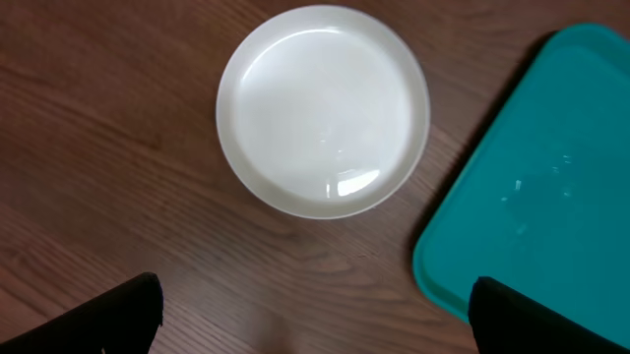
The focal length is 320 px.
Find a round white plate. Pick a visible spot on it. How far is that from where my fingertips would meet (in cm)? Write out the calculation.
Where the fingertips would meet: at (312, 291), depth ≈ 9.5 cm
Round white plate: at (322, 99), depth ≈ 29.5 cm
Forward = object depth − fingertip depth = 29.5 − 9.5 = 20.0 cm
Right of the fingertips ≈ 0.7 cm
Down from the fingertips ≈ -10.6 cm
Straight-line distance = √(forward² + right² + down²) = √(20.0² + 0.7² + (-10.6)²) = 22.6 cm
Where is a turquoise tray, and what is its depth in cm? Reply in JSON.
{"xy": [528, 227], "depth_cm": 31.6}
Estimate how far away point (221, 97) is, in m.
0.275
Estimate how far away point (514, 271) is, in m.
0.319
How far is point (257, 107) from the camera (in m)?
0.291
